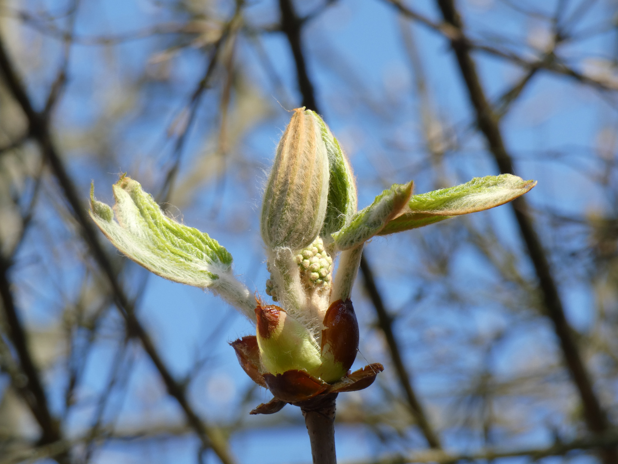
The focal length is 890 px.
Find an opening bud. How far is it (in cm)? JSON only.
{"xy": [296, 185], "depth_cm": 16.0}
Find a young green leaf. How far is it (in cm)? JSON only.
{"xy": [167, 244], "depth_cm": 17.2}
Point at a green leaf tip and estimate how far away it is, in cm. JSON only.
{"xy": [458, 201], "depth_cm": 15.8}
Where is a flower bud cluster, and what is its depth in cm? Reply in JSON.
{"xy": [315, 266], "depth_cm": 16.5}
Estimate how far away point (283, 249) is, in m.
0.163
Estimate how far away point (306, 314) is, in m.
0.166
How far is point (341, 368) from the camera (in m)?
0.156
